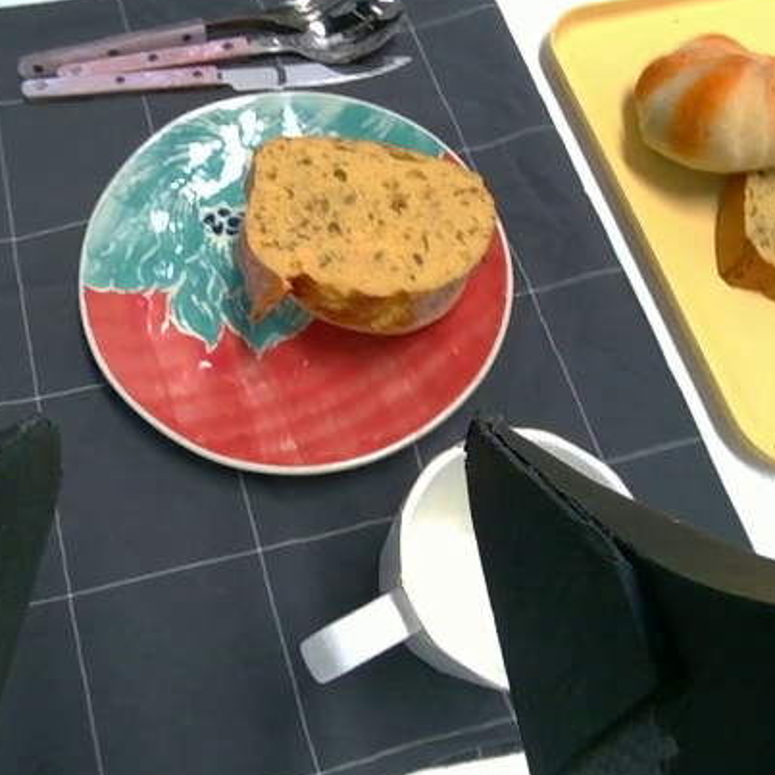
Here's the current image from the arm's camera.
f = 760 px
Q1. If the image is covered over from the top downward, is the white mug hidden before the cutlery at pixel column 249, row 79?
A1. no

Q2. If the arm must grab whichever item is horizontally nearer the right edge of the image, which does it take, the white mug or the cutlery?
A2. the white mug

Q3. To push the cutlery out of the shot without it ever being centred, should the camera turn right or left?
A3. right

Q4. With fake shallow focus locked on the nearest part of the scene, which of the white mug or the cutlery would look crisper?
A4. the white mug

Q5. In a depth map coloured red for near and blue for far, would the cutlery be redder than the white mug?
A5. no

